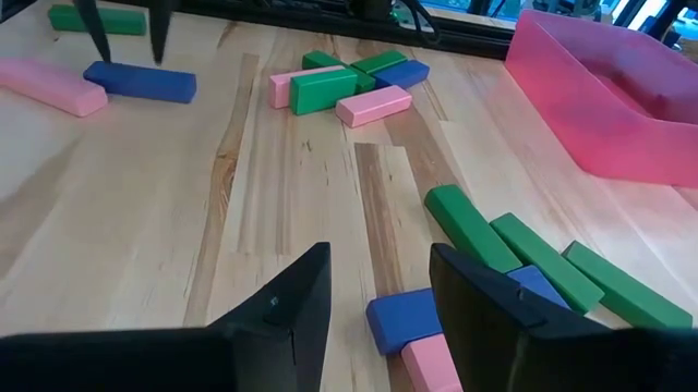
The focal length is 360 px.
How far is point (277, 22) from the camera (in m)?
0.425
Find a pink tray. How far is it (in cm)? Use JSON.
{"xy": [609, 102], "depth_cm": 29.8}
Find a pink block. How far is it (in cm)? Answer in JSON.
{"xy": [428, 359], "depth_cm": 16.2}
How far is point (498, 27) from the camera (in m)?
0.524
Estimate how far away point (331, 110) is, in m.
0.319
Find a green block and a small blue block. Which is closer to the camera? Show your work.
Green block: pixel (646, 309), depth ≈ 20.8 cm
Small blue block: pixel (400, 314), depth ≈ 17.6 cm
Depths: 17.6 < 20.8
Closer: small blue block
